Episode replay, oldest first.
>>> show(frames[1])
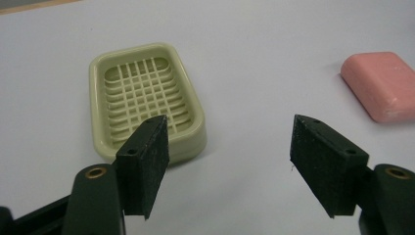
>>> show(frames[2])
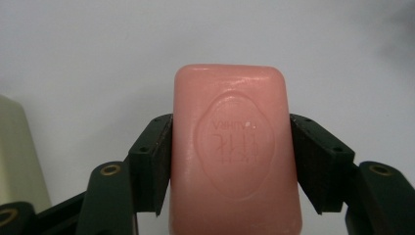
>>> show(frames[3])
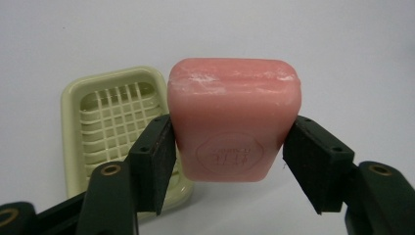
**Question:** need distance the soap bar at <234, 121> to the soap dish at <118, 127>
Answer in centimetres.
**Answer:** 13.1

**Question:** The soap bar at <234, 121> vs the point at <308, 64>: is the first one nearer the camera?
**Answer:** Yes

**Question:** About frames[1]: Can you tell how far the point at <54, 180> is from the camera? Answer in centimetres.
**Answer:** 16.7

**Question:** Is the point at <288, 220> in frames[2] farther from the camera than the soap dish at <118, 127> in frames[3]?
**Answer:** No

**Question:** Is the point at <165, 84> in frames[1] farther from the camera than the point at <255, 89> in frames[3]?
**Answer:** Yes

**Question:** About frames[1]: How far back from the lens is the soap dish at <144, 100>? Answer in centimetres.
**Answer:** 19.4

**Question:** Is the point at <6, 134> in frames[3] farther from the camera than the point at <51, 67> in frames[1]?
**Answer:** No

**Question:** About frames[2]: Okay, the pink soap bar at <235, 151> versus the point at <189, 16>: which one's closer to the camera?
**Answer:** pink soap bar at <235, 151>

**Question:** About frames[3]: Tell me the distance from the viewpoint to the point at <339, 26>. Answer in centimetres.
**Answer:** 29.9

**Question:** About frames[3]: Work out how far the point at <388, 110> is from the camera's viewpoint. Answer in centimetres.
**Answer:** 23.8

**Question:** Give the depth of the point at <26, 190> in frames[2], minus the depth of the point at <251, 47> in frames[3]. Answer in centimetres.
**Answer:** -13.1

